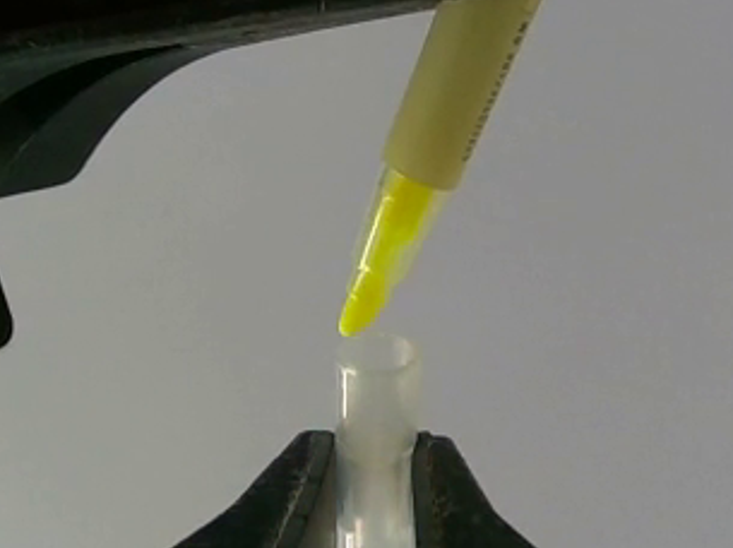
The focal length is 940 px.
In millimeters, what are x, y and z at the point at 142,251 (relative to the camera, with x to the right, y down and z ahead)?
(-148, -14, 636)

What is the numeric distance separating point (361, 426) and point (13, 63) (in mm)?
68

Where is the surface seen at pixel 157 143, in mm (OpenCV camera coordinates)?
(-138, -86, 640)

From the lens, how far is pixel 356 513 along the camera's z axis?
146mm

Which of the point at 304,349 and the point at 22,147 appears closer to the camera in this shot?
the point at 22,147

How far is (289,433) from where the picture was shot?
59.7 cm

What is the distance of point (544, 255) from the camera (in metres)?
0.617

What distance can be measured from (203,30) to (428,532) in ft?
0.219

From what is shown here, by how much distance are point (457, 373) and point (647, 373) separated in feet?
0.405

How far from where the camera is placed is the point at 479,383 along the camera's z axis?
0.619 m

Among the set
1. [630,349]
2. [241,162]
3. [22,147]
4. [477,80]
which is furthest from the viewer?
[241,162]

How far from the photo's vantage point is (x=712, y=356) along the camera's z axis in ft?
1.901

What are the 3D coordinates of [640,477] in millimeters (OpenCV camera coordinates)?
(175, 129, 583)

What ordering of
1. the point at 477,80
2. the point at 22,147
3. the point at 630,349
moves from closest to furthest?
the point at 477,80
the point at 22,147
the point at 630,349

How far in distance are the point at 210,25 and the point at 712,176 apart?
1.746 ft

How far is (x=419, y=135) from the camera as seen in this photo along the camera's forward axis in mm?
119

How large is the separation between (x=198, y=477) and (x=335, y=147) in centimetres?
23.3

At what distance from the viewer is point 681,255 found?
23.33 inches

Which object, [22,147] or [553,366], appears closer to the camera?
[22,147]

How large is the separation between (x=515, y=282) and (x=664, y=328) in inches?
3.95

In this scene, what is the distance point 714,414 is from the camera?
57.5 cm

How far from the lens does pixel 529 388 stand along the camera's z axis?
23.99 inches

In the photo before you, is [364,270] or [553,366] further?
[553,366]
